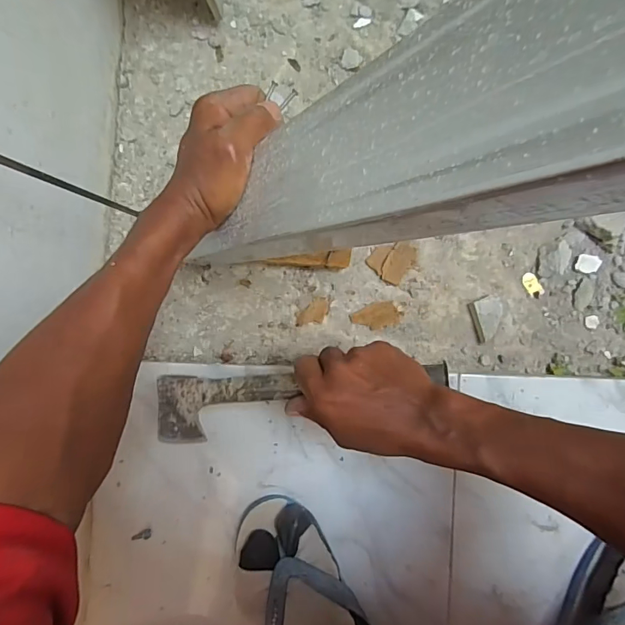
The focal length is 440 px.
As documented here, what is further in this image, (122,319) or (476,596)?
(476,596)

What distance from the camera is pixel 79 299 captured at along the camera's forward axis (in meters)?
0.263

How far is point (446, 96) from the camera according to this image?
146 millimetres

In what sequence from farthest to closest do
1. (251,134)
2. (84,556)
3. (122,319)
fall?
(84,556) > (251,134) > (122,319)

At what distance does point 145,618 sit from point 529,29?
56.8 centimetres

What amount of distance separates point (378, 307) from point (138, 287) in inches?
10.68

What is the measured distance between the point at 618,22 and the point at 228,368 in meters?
0.411

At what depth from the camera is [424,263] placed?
0.480m

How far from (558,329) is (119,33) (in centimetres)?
56.8

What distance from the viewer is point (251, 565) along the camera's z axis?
437mm

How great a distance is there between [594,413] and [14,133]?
58.3cm

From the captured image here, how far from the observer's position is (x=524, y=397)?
0.466m

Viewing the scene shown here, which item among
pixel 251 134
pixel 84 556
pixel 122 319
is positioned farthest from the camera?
pixel 84 556

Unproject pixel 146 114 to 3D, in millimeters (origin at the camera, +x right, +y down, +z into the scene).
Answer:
(-175, -209, 460)

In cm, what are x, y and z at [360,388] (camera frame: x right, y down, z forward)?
(3.5, 5.6, 32.3)

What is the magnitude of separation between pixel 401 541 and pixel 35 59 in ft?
1.790

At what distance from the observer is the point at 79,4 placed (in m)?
0.373

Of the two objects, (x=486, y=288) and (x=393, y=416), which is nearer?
(x=393, y=416)

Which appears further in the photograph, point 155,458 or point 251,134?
point 155,458

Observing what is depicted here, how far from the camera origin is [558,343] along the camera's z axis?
48.9cm

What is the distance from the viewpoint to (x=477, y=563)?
0.468 meters

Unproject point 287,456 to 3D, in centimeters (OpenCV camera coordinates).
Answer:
(-2.6, 15.2, 46.1)

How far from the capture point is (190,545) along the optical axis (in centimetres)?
46.1
